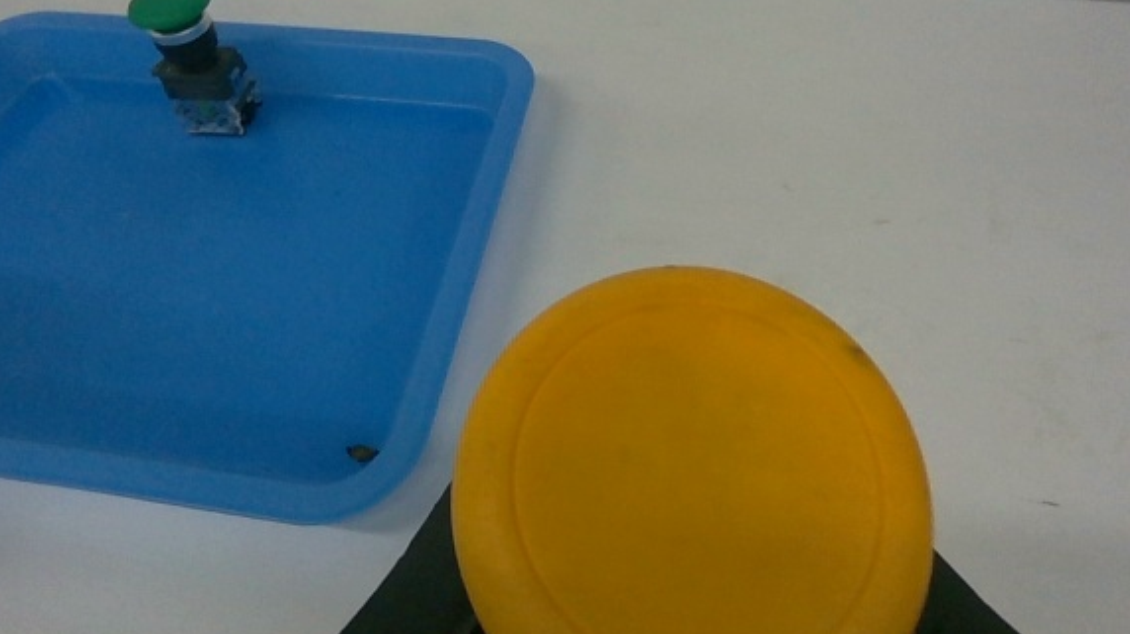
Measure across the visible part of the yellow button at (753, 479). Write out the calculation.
Physical span ≈ 3.9 cm
Endpoints: (453, 479), (927, 479)
Span in pixels = 927 − 453 = 474 px
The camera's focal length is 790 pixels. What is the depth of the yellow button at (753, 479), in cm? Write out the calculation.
Depth = focal length × physical span ÷ span in pixels = 790 × 3.9 ÷ 474 = 6.5 cm
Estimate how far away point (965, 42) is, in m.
0.464
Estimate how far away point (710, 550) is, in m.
0.061
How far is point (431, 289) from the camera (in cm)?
35.3
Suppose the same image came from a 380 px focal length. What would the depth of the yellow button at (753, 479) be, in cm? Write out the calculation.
Depth = focal length × physical span ÷ span in pixels = 380 × 3.9 ÷ 474 = 3.1 cm
